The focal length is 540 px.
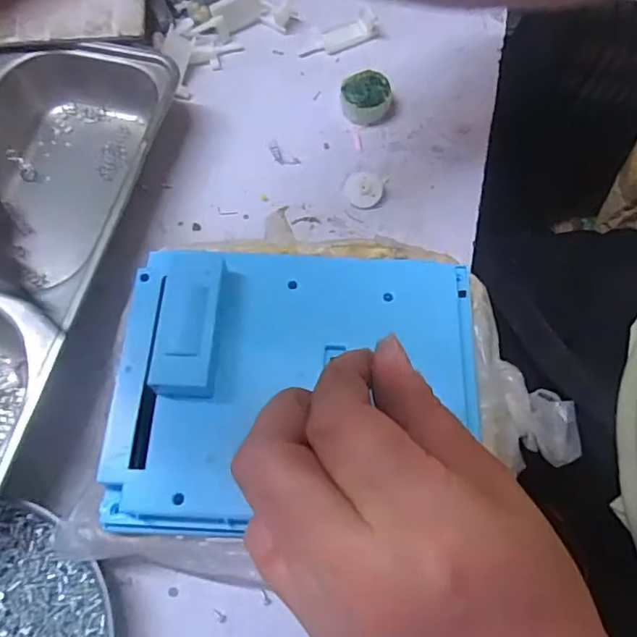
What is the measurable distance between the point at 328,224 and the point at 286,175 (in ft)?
0.148

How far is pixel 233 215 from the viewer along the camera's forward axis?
33.6 centimetres

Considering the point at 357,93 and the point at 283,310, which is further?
the point at 357,93

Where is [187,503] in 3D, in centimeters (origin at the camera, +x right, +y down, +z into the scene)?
(-5.1, 7.3, 21.4)

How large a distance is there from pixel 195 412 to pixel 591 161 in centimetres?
103.7

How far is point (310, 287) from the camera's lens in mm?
254

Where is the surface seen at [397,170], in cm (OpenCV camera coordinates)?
(5.1, -9.5, 34.9)

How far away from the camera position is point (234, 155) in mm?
355

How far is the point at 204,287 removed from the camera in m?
0.234

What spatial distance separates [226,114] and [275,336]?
0.642 ft

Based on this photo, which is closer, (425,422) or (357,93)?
(425,422)

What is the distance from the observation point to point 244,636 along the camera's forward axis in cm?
25.2

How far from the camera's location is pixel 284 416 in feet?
0.523

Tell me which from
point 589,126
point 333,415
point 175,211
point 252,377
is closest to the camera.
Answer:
point 333,415

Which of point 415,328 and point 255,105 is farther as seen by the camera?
point 255,105

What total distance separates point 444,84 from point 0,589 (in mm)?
395

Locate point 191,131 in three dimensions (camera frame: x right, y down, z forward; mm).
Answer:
(-85, -125, 363)

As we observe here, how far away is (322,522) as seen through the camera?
14.2 cm

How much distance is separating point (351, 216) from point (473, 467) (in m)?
0.205

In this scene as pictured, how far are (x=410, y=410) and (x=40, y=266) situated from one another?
24.8cm

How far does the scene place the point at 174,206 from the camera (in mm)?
335

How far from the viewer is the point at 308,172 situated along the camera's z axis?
34.8 cm

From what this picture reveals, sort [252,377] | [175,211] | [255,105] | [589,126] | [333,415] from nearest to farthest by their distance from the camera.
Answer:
[333,415], [252,377], [175,211], [255,105], [589,126]
